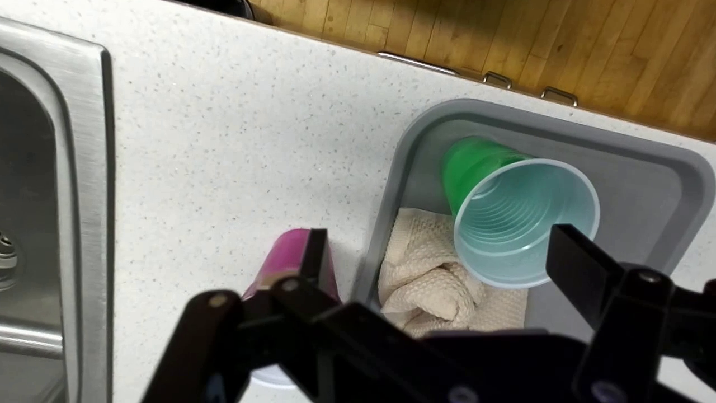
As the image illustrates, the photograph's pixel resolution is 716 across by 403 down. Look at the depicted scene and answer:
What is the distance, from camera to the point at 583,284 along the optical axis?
137 millimetres

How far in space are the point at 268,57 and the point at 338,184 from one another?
123 mm

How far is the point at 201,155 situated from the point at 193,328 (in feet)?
0.948

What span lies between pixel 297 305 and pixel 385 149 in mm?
271

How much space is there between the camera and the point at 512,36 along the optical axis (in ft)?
3.711

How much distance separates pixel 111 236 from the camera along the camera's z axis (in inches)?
15.21

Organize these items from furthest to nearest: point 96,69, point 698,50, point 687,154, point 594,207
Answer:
1. point 698,50
2. point 687,154
3. point 96,69
4. point 594,207

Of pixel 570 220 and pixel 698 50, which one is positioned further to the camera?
pixel 698 50

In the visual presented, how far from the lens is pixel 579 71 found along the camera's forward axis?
1.182 metres

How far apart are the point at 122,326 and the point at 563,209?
1.420 feet

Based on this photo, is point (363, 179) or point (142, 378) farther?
point (142, 378)

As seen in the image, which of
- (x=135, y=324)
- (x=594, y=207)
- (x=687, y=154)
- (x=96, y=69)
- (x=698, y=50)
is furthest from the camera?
(x=698, y=50)

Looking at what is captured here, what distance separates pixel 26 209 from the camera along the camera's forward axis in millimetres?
404

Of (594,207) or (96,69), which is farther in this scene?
(96,69)

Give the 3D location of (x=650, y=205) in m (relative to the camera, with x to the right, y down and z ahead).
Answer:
(0.280, 0.004, 0.397)

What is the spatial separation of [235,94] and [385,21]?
870 millimetres

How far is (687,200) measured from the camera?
390 mm

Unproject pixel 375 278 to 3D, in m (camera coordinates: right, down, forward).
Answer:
(0.014, 0.076, 0.408)

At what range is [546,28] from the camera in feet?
3.692

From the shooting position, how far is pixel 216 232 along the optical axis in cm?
39.0

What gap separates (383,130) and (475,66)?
0.918 metres

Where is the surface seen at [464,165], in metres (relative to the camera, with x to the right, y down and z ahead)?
(0.074, -0.025, 0.291)

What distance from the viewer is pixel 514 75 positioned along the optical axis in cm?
117.9
